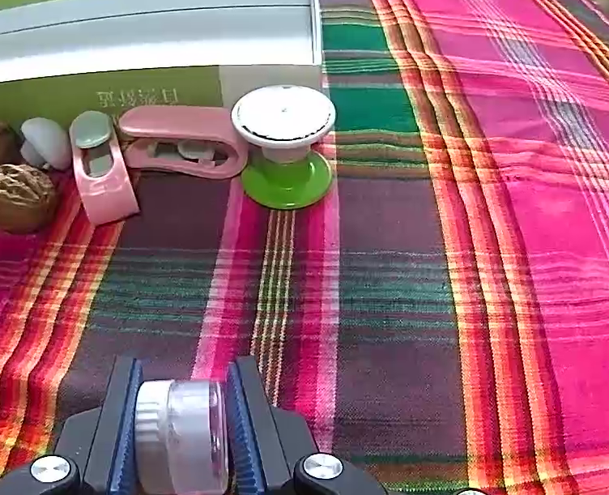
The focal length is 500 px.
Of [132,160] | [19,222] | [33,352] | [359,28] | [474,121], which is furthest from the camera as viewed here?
[359,28]

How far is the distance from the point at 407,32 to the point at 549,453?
23.6 centimetres

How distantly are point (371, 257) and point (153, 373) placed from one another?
0.252ft

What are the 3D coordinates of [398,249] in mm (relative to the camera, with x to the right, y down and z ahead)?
(31, 1, 164)

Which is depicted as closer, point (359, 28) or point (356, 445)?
point (356, 445)

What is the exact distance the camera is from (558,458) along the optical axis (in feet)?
0.381

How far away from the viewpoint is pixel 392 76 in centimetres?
23.6

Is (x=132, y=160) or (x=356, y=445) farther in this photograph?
(x=132, y=160)

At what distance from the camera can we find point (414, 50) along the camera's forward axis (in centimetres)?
25.6

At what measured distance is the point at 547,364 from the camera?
136 millimetres

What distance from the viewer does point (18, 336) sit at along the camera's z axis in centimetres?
13.5

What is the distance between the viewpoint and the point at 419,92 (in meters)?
0.226

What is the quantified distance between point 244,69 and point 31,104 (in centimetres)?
9.2

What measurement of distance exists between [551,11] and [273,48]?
236mm

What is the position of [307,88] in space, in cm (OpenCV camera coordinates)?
(0.3, -5.5, 16.9)

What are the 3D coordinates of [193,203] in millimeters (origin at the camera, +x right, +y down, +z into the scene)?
(-40, -16, 176)

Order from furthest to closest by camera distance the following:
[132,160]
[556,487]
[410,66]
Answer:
[410,66], [132,160], [556,487]

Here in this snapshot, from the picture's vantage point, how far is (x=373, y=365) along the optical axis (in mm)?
136

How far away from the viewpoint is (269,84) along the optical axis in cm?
17.8

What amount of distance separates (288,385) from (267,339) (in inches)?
0.62

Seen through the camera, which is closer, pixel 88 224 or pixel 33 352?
pixel 33 352

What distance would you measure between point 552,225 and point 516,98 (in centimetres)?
8.7

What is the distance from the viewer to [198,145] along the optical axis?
0.179 meters
